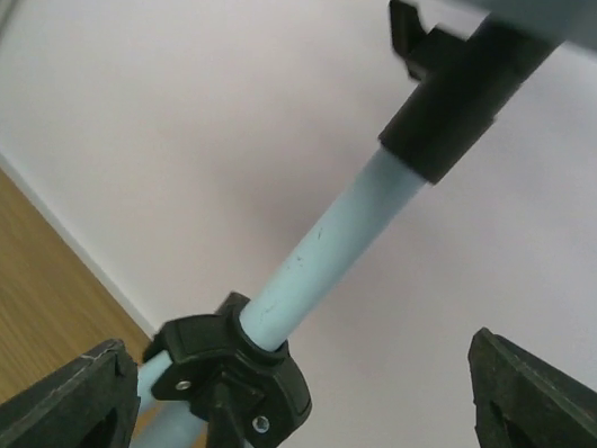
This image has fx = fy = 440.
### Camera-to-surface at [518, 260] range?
~0.450 m.

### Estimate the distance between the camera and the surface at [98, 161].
~0.630 m.

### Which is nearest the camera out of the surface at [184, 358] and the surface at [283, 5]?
The surface at [184, 358].

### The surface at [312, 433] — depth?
~0.546 m.

